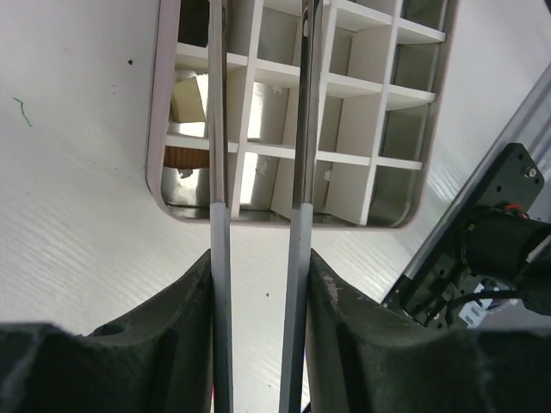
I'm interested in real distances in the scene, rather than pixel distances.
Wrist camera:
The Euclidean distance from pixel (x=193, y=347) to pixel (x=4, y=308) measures 20.0 cm.
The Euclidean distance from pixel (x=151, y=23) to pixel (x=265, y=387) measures 28.3 cm.
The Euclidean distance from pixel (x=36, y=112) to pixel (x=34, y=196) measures 4.9 cm.
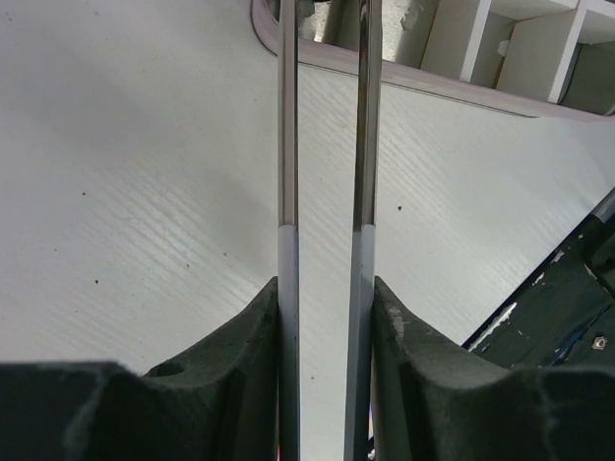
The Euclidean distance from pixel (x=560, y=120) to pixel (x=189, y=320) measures 24.8 cm.
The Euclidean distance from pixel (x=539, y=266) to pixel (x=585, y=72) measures 12.2 cm.
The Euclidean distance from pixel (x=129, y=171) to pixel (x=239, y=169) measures 5.4 cm.
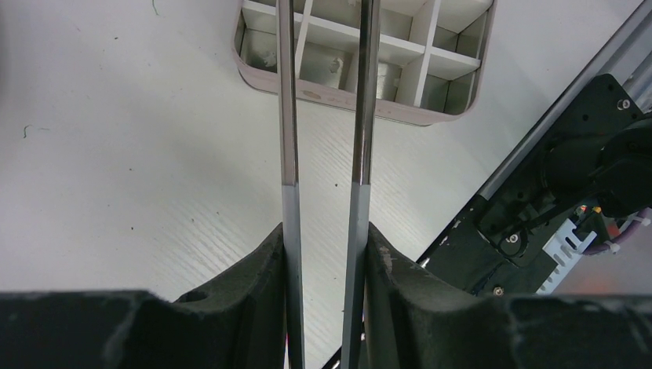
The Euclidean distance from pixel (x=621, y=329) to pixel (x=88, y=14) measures 33.8 cm.
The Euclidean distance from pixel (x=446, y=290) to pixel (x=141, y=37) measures 28.8 cm.
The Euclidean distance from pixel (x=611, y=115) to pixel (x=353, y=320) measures 36.1 cm.
